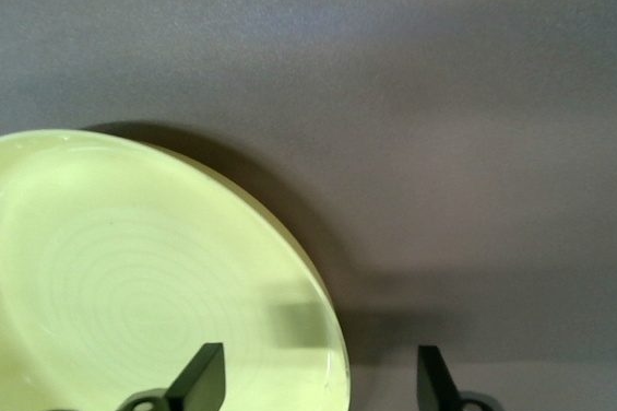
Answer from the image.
[request] Figure out whether the yellow plate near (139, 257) lies left or right of the hand. Tell me briefly.
[reply] Left, judging by the image.
[request] How far in front of the end effector tip, along its axis, is the yellow plate in centimetres? Roughly is fine. Tell me briefly.
[reply] Roughly 1cm.
